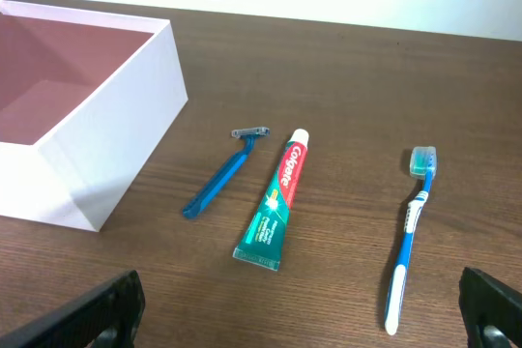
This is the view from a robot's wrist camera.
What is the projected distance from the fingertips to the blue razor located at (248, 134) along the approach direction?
24.8 centimetres from the fingertips.
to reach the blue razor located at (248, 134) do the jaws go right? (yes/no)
no
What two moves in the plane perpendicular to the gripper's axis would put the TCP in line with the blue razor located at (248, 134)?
To line the gripper up with the blue razor located at (248, 134) in its own frame, it should move 5.0 centimetres left and 3.1 centimetres down.
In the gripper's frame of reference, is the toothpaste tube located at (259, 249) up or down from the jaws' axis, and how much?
It's 8.0 centimetres down in the gripper's frame.
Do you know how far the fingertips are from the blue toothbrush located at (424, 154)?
I'd put it at 25.6 centimetres.
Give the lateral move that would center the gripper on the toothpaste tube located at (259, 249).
Estimate: 2.7 centimetres left.
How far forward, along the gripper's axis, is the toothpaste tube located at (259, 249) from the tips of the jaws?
Still 11.9 centimetres.
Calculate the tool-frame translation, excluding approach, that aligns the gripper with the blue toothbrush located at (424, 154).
It's 12.8 centimetres right and 4.1 centimetres down in the gripper's frame.
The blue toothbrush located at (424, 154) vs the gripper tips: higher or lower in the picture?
In the picture, the blue toothbrush located at (424, 154) appears higher than the gripper tips.
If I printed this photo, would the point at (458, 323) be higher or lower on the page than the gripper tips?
The point at (458, 323) is lower in the photo.
